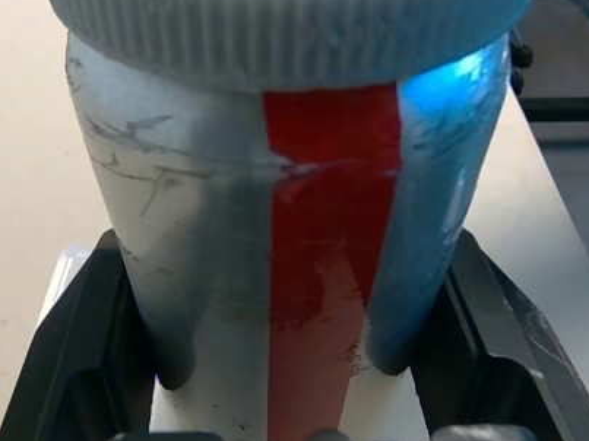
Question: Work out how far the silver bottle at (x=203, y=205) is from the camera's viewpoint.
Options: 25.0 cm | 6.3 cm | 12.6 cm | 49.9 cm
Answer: 6.3 cm

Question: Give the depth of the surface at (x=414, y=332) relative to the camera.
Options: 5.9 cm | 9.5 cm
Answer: 9.5 cm

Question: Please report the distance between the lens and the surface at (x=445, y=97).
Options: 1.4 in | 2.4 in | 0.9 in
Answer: 2.4 in

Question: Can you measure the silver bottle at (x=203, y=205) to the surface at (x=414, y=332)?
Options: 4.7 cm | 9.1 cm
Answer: 4.7 cm

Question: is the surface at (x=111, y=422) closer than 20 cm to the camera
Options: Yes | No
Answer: Yes

